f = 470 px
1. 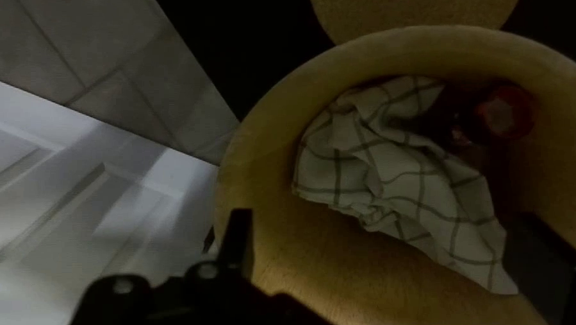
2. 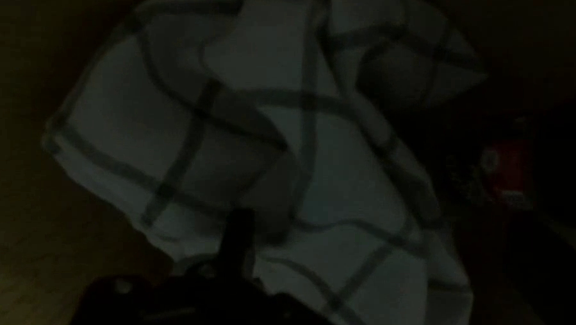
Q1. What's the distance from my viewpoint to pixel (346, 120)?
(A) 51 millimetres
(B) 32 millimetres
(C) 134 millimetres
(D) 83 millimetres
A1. C

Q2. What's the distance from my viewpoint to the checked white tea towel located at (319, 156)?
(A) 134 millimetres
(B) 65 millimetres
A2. A

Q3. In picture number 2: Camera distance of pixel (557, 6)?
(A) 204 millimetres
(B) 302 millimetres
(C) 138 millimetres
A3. C

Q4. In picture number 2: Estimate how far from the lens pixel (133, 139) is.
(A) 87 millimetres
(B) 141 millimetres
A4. B

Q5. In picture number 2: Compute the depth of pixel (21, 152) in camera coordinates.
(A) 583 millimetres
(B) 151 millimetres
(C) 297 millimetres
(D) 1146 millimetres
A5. B

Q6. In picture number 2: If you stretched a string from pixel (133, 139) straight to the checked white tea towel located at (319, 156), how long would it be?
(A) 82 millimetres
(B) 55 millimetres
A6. B

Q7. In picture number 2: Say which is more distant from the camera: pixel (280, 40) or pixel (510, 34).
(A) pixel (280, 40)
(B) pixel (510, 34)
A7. B

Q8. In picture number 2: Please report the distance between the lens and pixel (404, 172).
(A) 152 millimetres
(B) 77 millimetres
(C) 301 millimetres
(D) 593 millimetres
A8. A

